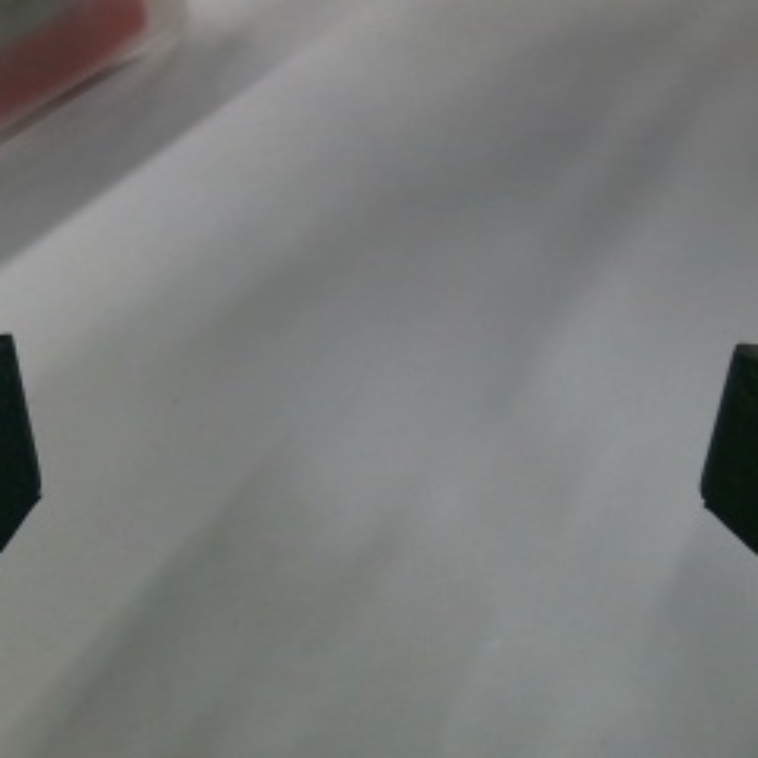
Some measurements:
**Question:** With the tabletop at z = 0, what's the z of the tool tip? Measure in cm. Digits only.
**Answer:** 3.4

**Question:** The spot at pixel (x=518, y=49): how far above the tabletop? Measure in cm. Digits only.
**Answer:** 0.0

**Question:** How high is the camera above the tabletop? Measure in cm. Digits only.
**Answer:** 13.0

